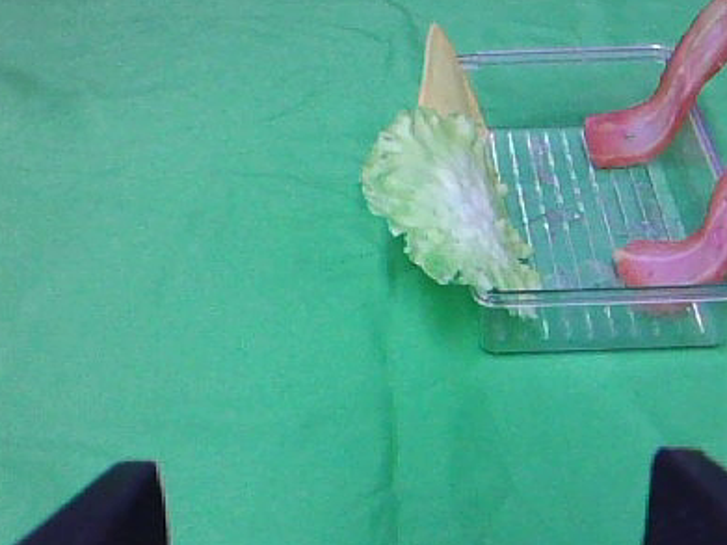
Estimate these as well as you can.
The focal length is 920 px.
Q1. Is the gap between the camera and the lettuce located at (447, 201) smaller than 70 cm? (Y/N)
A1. Y

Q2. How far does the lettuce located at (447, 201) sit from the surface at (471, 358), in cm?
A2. Around 7.8 cm

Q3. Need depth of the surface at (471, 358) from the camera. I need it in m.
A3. Around 0.448 m

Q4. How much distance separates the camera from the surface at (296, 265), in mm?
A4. Around 495 mm

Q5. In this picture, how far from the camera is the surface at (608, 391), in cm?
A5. Around 43.1 cm

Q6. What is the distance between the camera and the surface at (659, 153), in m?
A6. Around 0.528 m

